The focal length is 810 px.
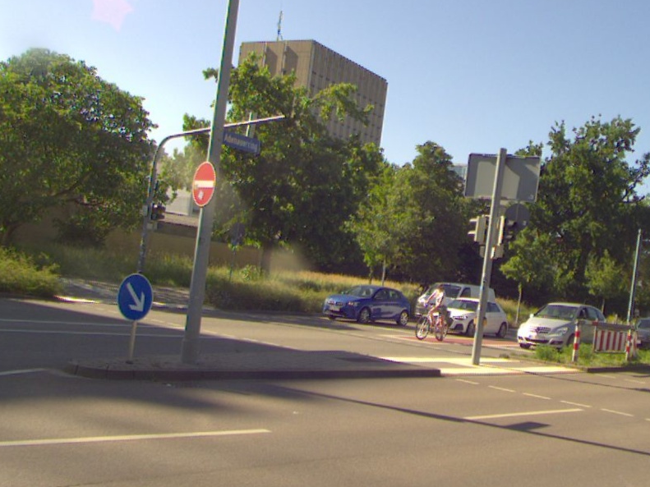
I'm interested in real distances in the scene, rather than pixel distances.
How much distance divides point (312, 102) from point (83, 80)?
18742 mm

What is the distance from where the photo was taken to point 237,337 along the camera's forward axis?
18.8m

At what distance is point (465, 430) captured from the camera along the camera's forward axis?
358 inches

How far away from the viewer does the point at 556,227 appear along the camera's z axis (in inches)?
2928

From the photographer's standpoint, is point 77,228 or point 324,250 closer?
point 77,228

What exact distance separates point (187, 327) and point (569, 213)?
6039 cm

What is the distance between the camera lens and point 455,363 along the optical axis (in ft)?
57.7

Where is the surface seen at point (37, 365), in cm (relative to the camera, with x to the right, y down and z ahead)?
(-364, 151, 1056)

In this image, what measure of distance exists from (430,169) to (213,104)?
18.7 meters

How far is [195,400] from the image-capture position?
9175mm

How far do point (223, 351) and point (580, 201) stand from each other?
6226 centimetres

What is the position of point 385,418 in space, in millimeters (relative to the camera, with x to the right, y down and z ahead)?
(711, 1943, 9226)

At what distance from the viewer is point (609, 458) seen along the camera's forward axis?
27.2ft

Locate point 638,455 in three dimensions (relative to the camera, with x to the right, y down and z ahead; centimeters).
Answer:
(352, 228, 878)

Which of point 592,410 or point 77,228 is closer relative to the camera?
point 592,410

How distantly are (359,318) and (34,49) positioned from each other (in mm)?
16150

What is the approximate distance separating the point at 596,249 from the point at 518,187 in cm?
5858

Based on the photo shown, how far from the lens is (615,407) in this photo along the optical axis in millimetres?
12874

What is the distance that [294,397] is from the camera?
10.1m

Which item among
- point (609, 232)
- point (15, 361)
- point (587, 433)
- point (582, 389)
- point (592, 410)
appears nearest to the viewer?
point (587, 433)

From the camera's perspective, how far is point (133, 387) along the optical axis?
9594 millimetres

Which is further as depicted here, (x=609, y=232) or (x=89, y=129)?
(x=609, y=232)

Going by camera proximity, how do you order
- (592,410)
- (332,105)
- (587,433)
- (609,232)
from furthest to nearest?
(609,232), (332,105), (592,410), (587,433)
